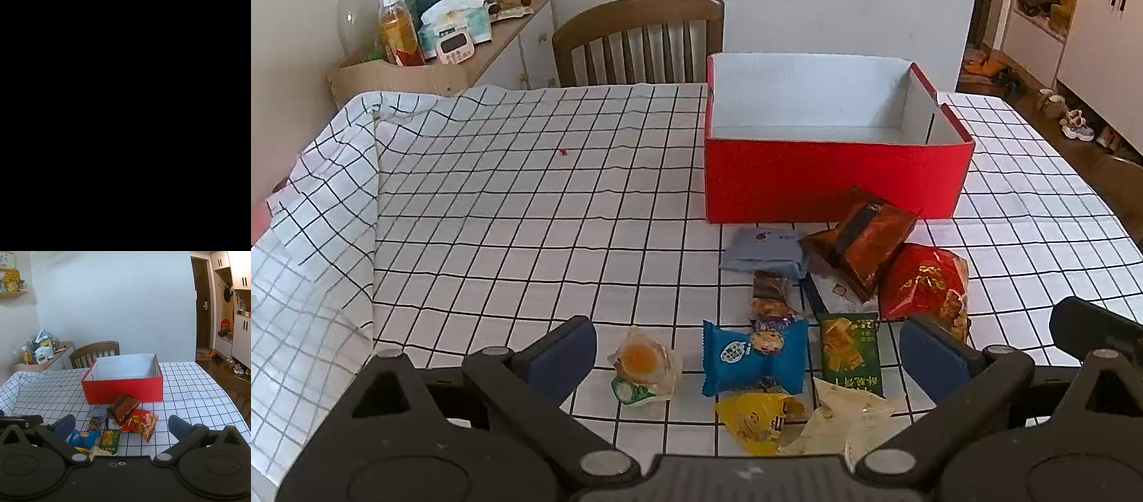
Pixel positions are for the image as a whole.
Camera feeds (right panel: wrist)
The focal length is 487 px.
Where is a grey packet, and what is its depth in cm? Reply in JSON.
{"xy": [764, 251], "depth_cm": 46.5}
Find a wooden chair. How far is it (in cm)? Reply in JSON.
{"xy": [640, 38], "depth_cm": 116.1}
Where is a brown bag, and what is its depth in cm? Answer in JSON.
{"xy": [861, 239], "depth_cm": 42.9}
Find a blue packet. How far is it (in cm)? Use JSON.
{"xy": [754, 356], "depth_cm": 35.0}
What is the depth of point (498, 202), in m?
0.53
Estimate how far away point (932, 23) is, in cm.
137.5
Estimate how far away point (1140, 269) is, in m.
0.46
